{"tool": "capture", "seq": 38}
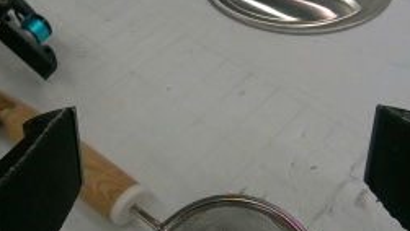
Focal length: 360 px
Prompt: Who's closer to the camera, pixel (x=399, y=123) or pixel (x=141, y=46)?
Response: Pixel (x=399, y=123)

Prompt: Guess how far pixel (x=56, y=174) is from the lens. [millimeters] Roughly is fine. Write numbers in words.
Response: Eighty millimetres

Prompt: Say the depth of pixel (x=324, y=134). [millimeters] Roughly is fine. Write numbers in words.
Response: One hundred eighty-nine millimetres

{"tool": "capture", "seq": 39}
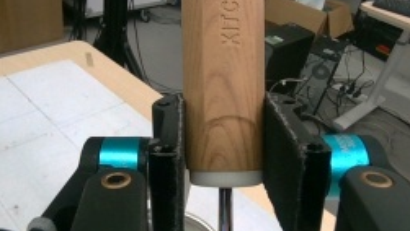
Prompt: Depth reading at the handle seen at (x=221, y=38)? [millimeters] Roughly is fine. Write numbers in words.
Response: Ninety-six millimetres

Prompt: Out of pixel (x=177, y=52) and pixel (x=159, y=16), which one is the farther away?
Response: Pixel (x=159, y=16)

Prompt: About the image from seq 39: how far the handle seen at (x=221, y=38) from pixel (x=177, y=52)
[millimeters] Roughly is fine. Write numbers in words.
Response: Two thousand two hundred one millimetres

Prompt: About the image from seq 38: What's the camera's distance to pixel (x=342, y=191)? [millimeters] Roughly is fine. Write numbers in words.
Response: One hundred sixty-eight millimetres

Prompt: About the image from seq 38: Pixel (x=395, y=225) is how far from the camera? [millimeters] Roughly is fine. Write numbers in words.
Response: One hundred fifty-seven millimetres

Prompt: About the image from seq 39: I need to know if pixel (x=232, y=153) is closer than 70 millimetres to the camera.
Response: No

